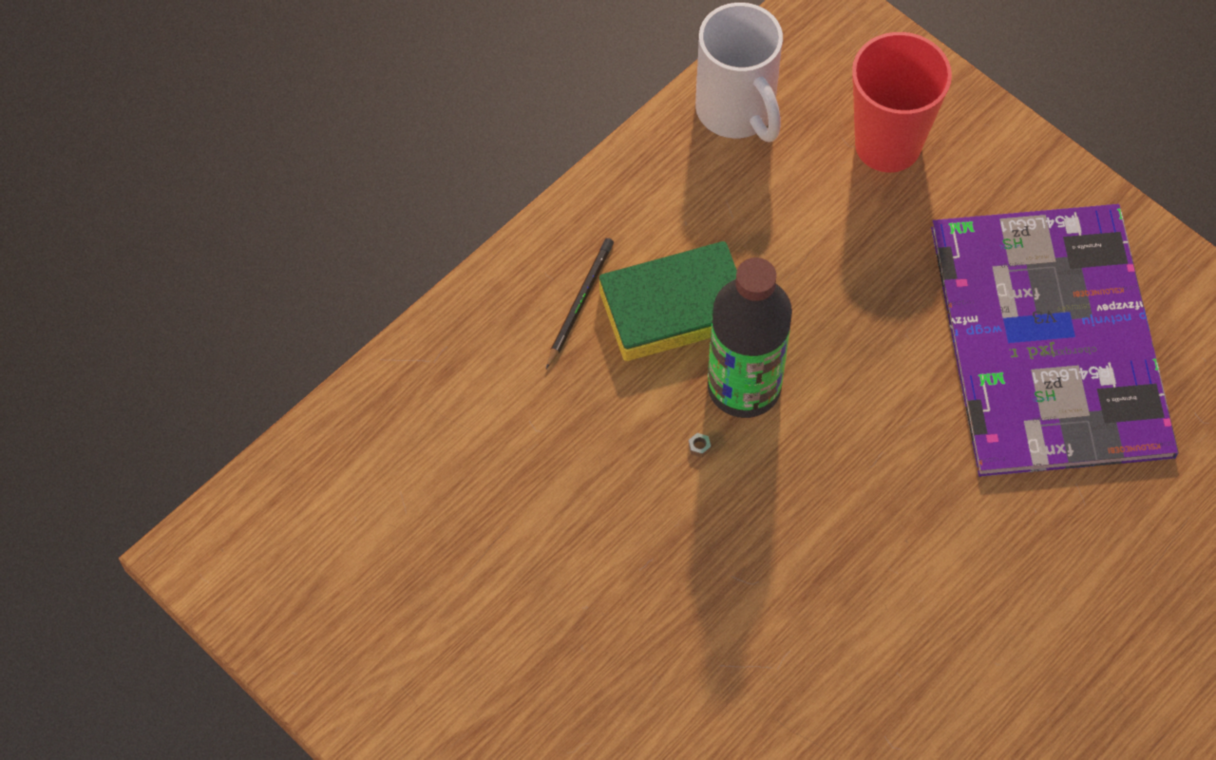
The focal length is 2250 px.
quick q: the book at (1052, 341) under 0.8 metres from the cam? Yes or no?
no
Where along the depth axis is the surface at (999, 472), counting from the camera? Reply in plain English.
The camera is 1.80 metres from the surface at (999, 472).
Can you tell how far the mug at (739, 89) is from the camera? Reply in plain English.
I'd estimate 1.88 metres.
